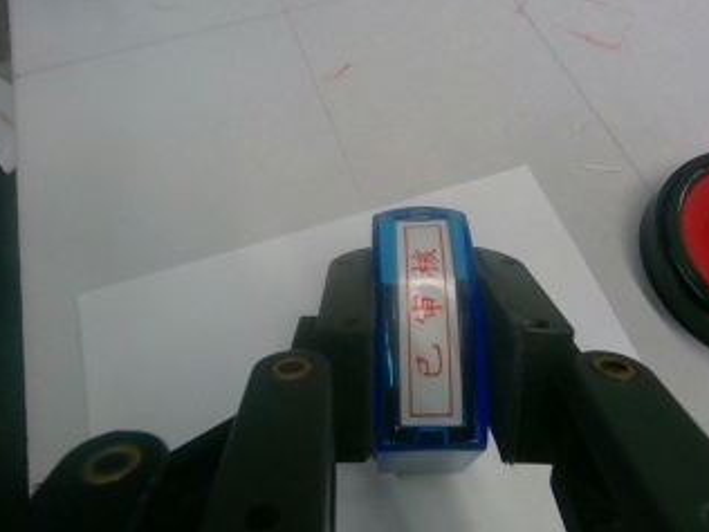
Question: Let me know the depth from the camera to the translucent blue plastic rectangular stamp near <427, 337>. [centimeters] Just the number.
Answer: 7.4

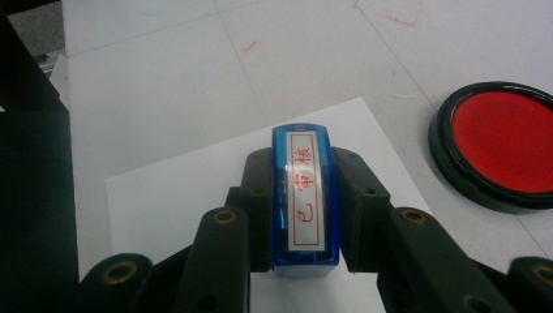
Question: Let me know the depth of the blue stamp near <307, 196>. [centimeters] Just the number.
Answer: 7.4

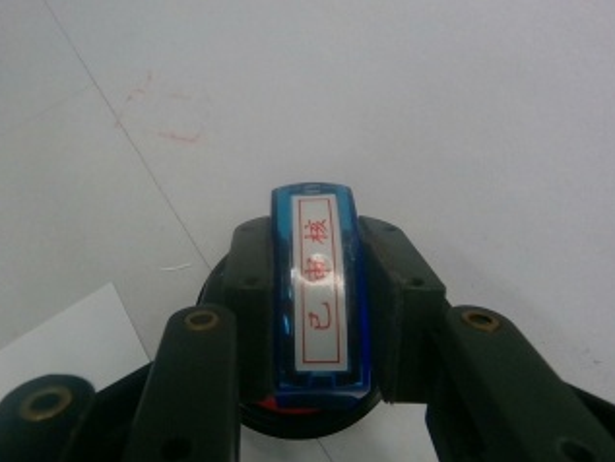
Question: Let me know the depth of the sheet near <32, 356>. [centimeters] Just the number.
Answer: 14.9

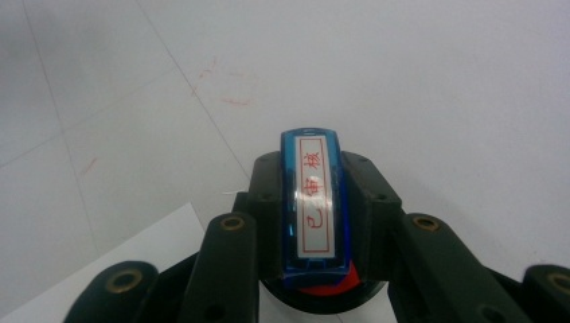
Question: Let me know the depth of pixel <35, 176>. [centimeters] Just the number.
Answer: 18.9

